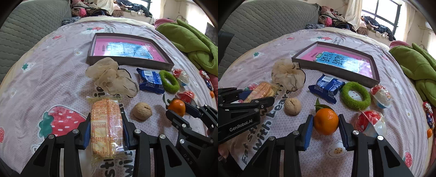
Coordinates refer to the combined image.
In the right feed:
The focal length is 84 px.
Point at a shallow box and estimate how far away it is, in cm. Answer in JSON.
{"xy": [336, 72], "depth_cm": 24.0}
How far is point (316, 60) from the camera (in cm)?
30.1
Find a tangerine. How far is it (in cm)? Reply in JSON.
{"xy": [326, 123], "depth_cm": 9.9}
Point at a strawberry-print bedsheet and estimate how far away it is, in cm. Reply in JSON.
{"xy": [313, 156], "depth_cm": 10.4}
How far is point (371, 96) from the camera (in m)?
0.185
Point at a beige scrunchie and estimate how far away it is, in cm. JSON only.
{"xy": [288, 76], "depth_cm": 16.6}
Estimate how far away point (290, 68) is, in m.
0.173
